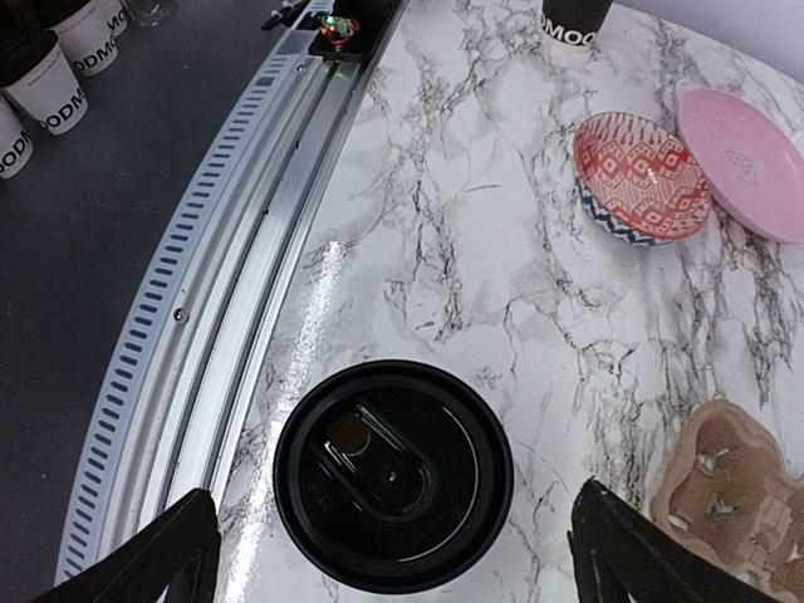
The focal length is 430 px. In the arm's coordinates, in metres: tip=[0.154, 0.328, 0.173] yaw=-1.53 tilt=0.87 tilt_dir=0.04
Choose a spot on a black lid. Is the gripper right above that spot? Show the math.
Black lid: at (395, 467)
Spot straight below the gripper: (396, 507)
Gap right in the picture ~ 0.000 m
Gap up in the picture ~ 0.013 m
Picture right, in the arm's axes = (cos(yaw), sin(yaw)) = (cos(-1.53), sin(-1.53)) = (0.041, -0.999)
Picture up, in the arm's axes = (-sin(yaw), cos(yaw)) = (0.999, 0.041)
Move = gap right * picture right + gap up * picture up = 0.000 * (0.041, -0.999) + 0.013 * (0.999, 0.041) = (0.013, 0.001) m
Target = tip + move = (0.154, 0.328) + (0.013, 0.001) = (0.167, 0.329) m
Distance to move = sqrt(0.013**2 + 0.001**2) = 0.013 m
Lined up (within 0.02 m)? 0.013 < 0.02, so yes
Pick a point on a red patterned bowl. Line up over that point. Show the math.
Red patterned bowl: at (643, 189)
Spot straight below the gripper: (396, 507)
Gap right in the picture ~ 0.211 m
Gap up in the picture ~ 0.217 m
Picture right, in the arm's axes = (cos(yaw), sin(yaw)) = (cos(-1.53), sin(-1.53)) = (0.041, -0.999)
Picture up, in the arm's axes = (-sin(yaw), cos(yaw)) = (0.999, 0.041)
Move = gap right * picture right + gap up * picture up = 0.211 * (0.041, -0.999) + 0.217 * (0.999, 0.041) = (0.225, -0.202) m
Target = tip + move = (0.154, 0.328) + (0.225, -0.202) = (0.379, 0.126) m
Distance to move = sqrt(0.225**2 + (-0.202)**2) = 0.302 m
Already lined up (within 0.02 m)? 0.302 >= 0.02, so no
